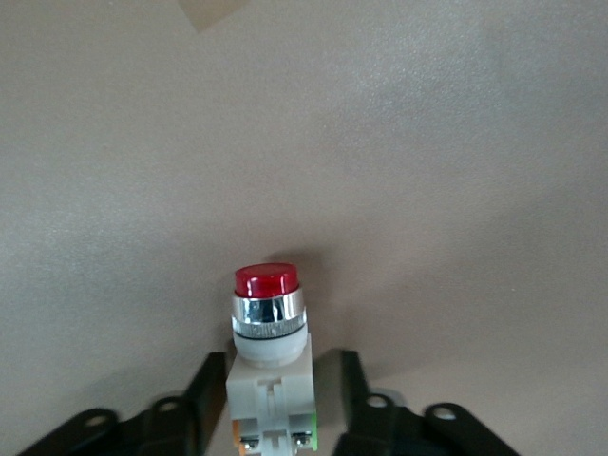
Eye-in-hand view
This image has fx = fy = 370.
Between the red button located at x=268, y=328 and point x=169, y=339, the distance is 5.1 centimeters.
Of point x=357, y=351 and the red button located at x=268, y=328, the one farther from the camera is point x=357, y=351.
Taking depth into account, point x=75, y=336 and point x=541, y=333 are 20.0 centimeters apart.
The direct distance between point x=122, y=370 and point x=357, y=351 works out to 10.2 centimeters.
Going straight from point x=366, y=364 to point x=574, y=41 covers 15.3 centimeters.
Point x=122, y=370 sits 15.7 centimeters from the camera.
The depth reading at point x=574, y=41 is 14.0 centimeters.
